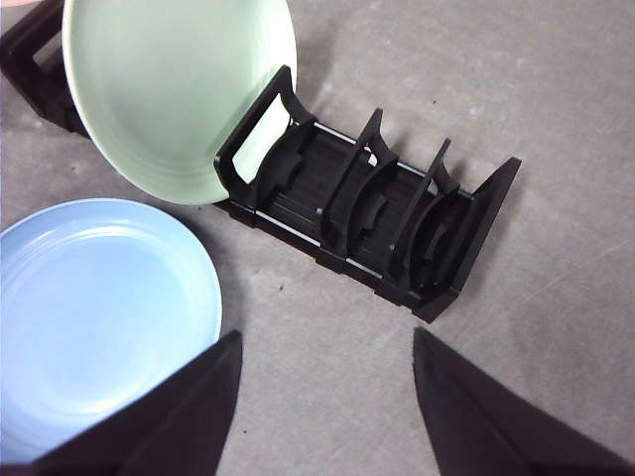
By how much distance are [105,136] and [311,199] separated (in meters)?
0.147

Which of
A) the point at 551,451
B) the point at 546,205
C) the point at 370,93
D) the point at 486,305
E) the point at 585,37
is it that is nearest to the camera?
the point at 551,451

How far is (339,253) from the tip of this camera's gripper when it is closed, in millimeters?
209

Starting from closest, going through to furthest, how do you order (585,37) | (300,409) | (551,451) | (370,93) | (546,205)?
1. (551,451)
2. (300,409)
3. (546,205)
4. (370,93)
5. (585,37)

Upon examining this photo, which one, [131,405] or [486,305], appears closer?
[131,405]

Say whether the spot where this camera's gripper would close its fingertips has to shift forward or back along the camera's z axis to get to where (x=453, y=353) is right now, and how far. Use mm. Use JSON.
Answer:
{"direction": "back", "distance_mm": 19}

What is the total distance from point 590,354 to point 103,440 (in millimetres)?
369

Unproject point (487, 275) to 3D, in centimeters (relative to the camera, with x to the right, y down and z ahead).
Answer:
(13.4, 3.2, 37.1)

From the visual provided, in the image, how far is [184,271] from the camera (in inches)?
13.59

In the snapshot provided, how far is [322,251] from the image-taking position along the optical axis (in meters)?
0.333

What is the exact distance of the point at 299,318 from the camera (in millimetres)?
353

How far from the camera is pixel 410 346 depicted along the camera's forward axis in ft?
1.136

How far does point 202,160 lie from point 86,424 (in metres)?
0.205

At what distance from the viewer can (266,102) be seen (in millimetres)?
318

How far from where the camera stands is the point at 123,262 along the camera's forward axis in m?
0.351

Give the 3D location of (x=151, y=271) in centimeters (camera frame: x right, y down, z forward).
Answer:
(-13.5, 2.7, 34.9)

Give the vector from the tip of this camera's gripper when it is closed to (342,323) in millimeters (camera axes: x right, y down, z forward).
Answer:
(13, 39, 229)

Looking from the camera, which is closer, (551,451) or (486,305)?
(551,451)

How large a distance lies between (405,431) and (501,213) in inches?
7.89

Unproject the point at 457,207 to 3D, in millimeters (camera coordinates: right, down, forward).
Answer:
(106, -23, 357)

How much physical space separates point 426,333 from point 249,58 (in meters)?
0.321

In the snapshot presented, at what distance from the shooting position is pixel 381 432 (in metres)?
0.322

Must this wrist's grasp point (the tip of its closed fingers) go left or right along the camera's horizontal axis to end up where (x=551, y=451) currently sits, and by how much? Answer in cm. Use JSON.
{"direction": "right", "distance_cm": 3.3}

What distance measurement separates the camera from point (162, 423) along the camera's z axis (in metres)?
0.077

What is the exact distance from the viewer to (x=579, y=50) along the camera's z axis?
1.545 ft

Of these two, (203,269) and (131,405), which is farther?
(203,269)

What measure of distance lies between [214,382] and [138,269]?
27.9cm
